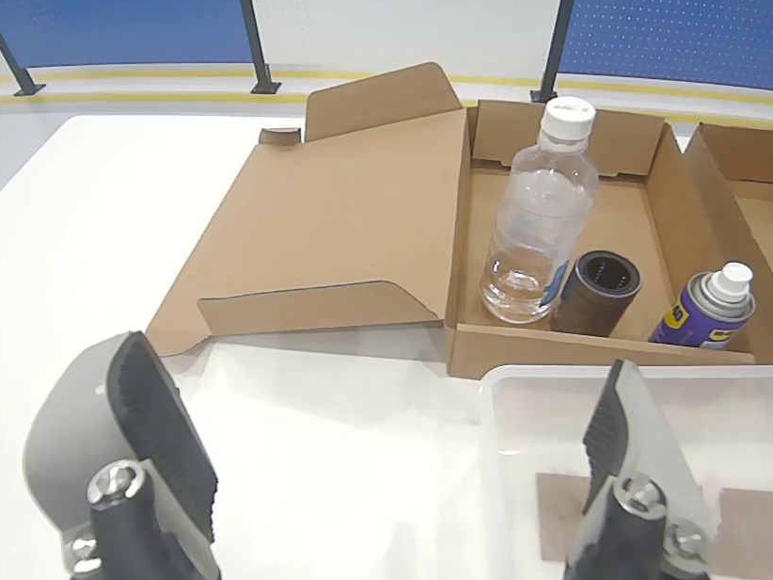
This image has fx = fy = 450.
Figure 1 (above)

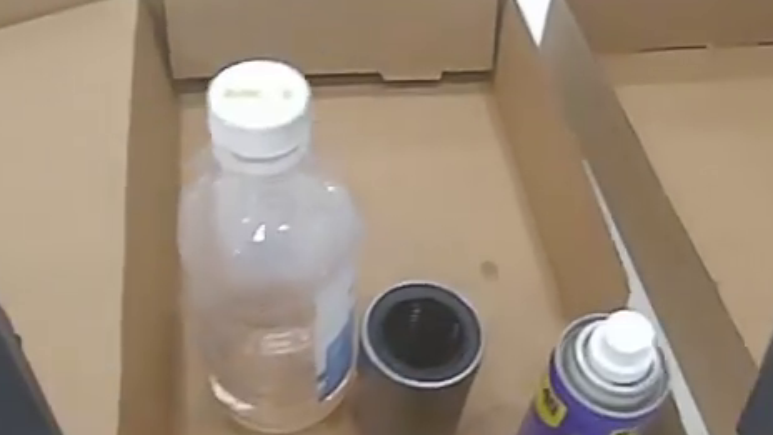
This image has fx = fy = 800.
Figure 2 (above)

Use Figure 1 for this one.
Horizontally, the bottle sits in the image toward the right.
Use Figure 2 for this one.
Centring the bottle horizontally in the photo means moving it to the right.
